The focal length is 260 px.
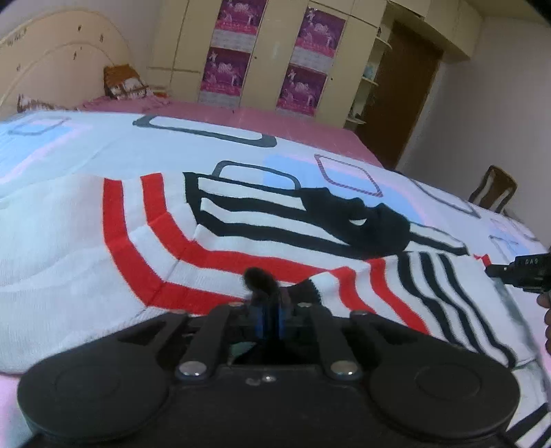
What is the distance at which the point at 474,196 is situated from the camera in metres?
2.019

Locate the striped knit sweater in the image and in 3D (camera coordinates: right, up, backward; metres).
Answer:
(241, 241), at (-0.023, -0.006, -0.201)

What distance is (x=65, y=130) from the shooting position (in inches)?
11.37

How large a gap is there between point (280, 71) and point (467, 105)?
7.371 ft

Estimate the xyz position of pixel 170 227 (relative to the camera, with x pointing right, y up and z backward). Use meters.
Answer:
(-0.077, 0.005, -0.186)

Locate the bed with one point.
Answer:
(103, 148)

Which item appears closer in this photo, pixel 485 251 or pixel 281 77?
pixel 485 251

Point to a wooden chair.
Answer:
(494, 190)

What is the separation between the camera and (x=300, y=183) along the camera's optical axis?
329 mm

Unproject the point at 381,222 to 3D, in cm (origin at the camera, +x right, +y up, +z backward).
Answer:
(13.8, 1.5, -29.9)

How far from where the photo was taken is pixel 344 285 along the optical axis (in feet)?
0.614

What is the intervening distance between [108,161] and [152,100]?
1.690 metres

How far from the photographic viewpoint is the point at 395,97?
2.676 meters

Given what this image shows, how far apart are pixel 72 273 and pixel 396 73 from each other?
11.601 ft

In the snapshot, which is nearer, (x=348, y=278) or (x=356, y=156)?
(x=348, y=278)

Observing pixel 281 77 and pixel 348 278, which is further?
pixel 281 77

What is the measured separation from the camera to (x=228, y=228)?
0.209m

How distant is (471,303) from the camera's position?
0.707 feet

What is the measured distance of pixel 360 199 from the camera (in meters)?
0.330

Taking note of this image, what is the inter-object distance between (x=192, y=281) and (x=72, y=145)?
28.8cm
